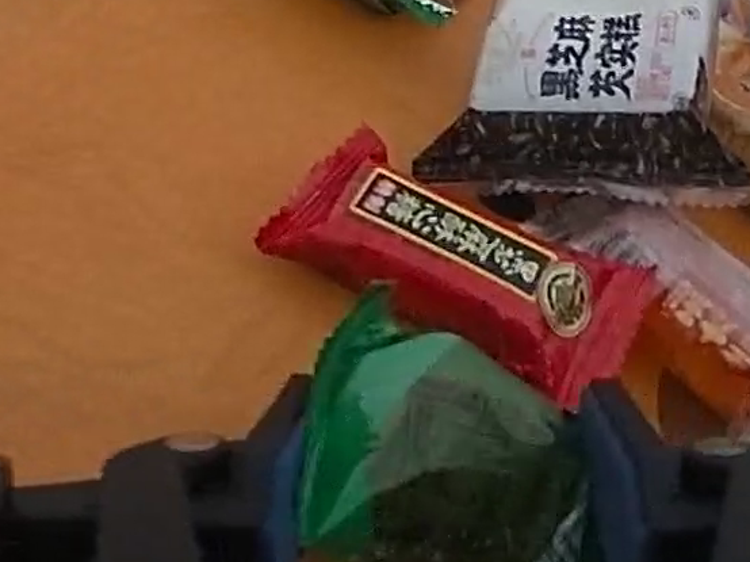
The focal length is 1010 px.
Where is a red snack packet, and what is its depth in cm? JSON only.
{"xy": [555, 317], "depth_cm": 18.0}
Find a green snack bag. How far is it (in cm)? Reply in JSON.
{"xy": [443, 470], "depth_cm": 12.7}
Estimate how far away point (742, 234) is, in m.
0.236
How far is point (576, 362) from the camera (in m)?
0.179
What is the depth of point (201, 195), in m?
0.199
